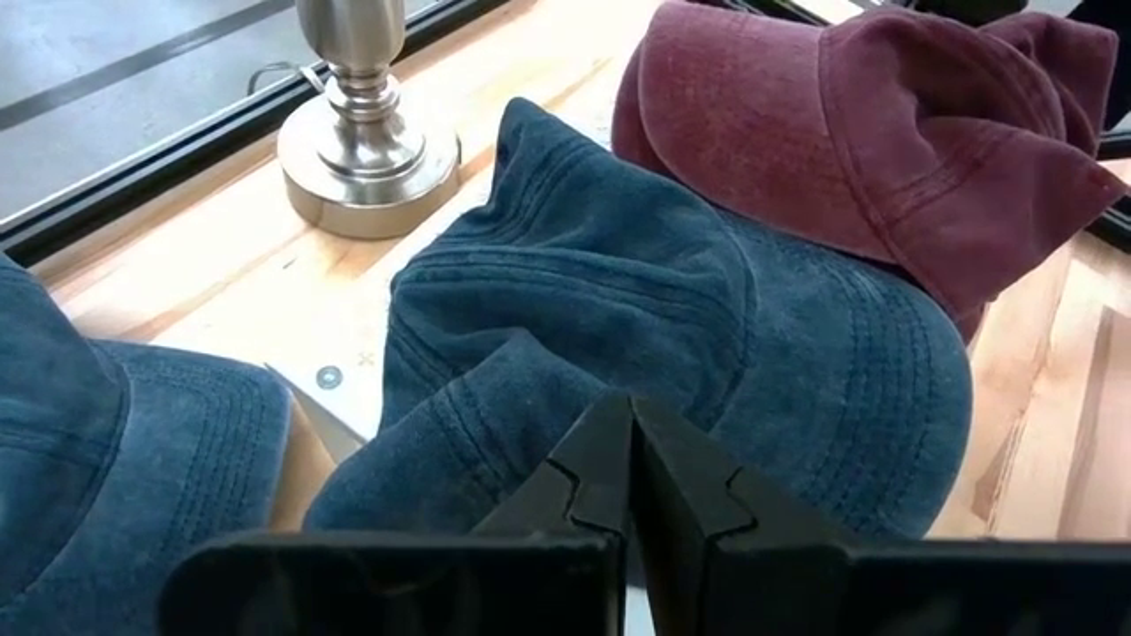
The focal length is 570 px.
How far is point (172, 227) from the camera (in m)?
0.397
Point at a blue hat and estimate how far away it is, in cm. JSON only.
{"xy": [598, 288], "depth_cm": 18.7}
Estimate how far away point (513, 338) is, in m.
0.191
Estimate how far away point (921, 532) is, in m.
0.187
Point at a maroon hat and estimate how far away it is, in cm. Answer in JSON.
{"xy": [889, 131], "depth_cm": 23.4}
